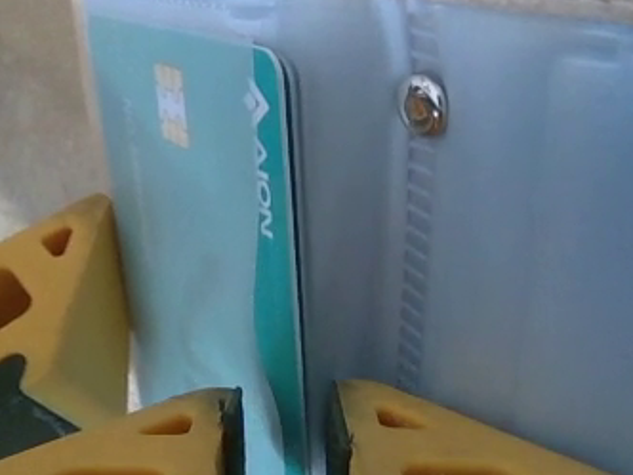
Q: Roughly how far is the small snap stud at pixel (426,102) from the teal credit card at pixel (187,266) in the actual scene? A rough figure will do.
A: 0.05 m
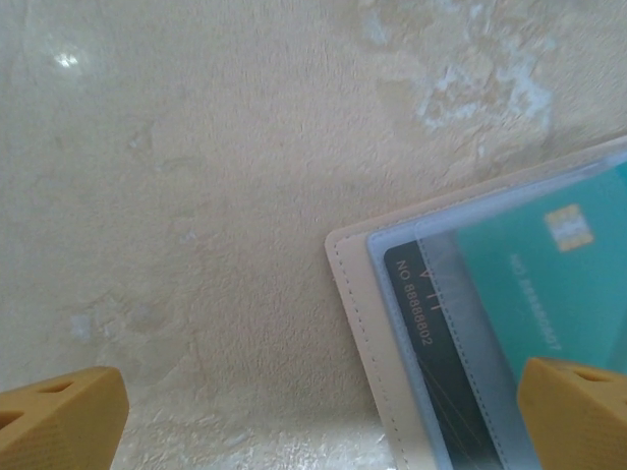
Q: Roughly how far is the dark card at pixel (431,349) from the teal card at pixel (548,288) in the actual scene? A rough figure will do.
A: 0.04 m
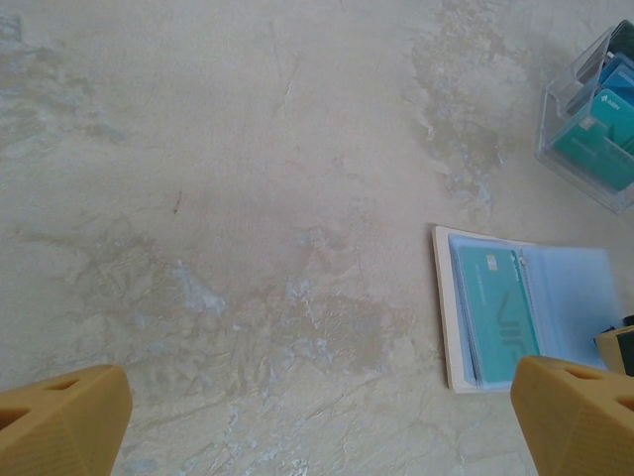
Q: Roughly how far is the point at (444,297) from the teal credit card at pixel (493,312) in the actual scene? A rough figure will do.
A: 0.03 m
